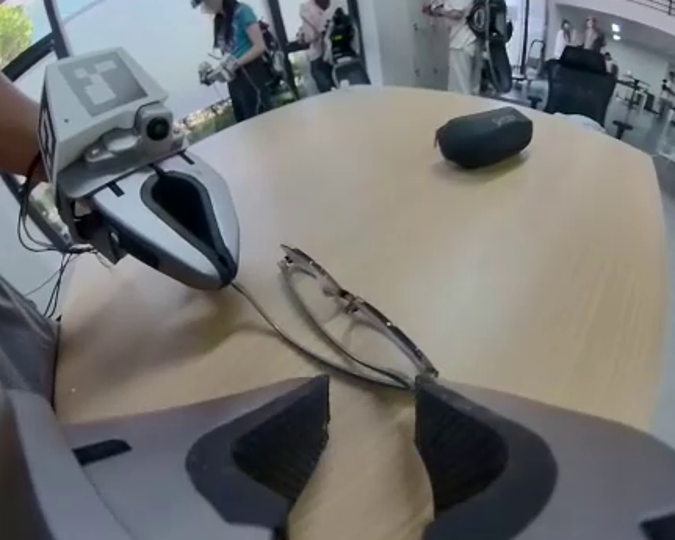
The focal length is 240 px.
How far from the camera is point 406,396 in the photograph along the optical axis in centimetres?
12.3

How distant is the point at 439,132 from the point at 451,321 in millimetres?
231

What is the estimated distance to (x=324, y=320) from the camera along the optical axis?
0.165m

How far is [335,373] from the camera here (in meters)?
0.138

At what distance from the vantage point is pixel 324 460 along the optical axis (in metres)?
0.106

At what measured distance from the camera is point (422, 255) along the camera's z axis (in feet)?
0.600

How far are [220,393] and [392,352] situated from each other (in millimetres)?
122

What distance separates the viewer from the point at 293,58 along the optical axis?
5.830ft

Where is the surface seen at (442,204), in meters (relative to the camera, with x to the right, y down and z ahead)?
(0.104, -0.066, 0.218)

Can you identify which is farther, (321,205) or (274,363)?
(321,205)

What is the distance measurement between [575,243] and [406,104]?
1.716 ft

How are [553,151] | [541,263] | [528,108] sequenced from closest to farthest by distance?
[541,263], [553,151], [528,108]

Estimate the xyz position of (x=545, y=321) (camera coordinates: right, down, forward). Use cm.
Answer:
(13.6, 3.6, 12.1)

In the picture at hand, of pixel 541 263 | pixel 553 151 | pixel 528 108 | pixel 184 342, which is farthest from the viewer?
pixel 528 108

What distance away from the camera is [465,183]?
9.17 inches

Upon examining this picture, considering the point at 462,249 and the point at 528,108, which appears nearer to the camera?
the point at 462,249

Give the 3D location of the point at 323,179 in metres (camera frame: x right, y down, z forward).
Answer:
(-0.020, -0.120, 0.305)

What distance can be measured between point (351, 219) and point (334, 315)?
0.108 metres

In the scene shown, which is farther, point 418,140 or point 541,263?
point 418,140

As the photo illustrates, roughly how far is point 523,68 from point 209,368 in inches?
202.01

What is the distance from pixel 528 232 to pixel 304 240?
0.210 meters

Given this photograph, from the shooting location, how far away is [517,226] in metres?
0.177

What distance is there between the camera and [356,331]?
0.504 ft
